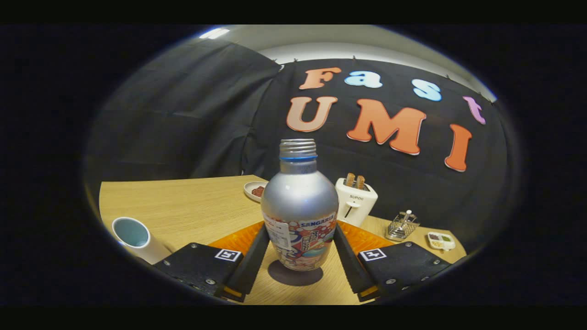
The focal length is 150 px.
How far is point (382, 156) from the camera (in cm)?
62.5
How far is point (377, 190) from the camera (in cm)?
64.3
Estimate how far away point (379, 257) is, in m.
0.066
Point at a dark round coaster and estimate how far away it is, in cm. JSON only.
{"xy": [292, 277], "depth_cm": 18.0}
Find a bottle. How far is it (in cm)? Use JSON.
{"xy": [300, 196], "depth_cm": 10.0}
